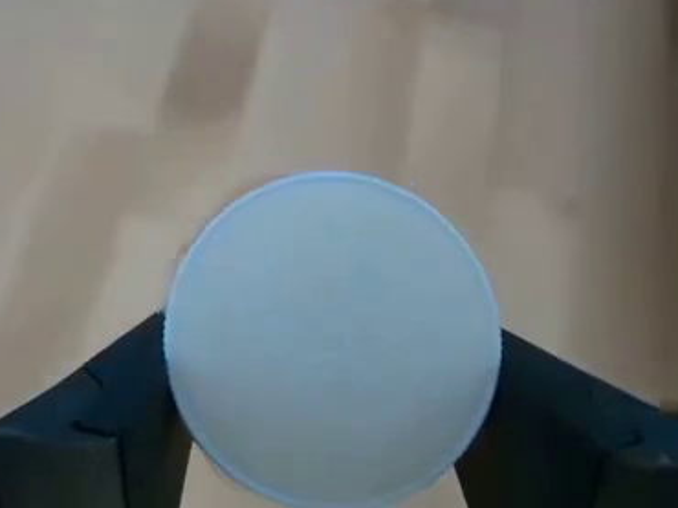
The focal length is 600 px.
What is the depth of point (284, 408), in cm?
7.8
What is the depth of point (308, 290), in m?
0.08
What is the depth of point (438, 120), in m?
0.33
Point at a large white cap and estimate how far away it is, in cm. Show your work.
Pixel: (334, 320)
Endpoints: (165, 342), (499, 342)
Apparent span = 499 - 165 = 334 px
Actual span ~ 4.5 cm
Depth = focal length * actual span / apparent span = 600 * 4.5 / 334 = 8.1 cm
